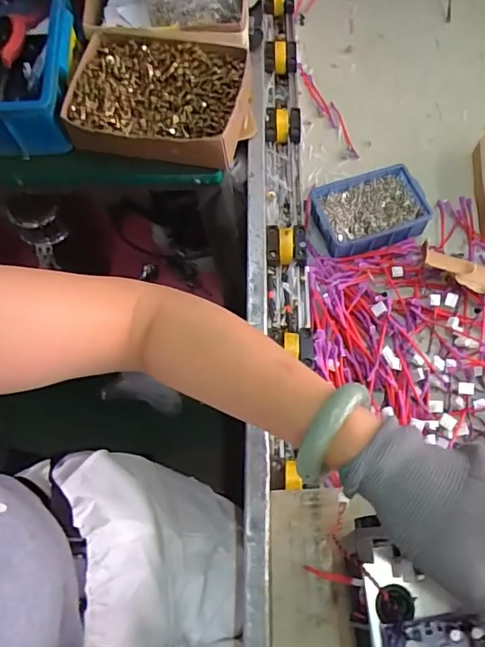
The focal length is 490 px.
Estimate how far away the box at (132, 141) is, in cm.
65.8
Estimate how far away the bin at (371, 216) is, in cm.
68.8
